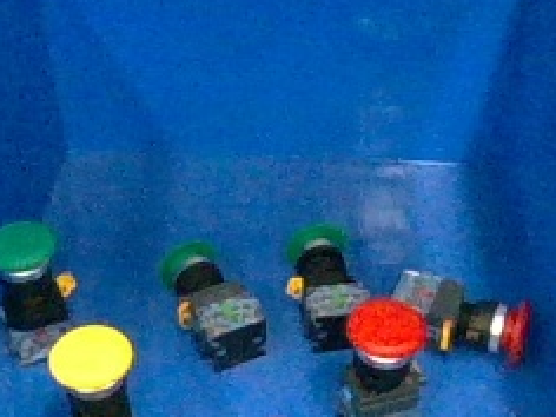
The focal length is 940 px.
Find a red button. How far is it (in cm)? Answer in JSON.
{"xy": [385, 331], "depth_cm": 47.3}
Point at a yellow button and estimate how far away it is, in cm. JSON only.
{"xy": [93, 356], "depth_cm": 45.7}
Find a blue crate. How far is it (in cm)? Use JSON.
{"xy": [140, 85], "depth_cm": 69.5}
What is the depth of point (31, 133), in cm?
62.5
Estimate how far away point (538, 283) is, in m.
0.538
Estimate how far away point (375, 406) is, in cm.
49.5
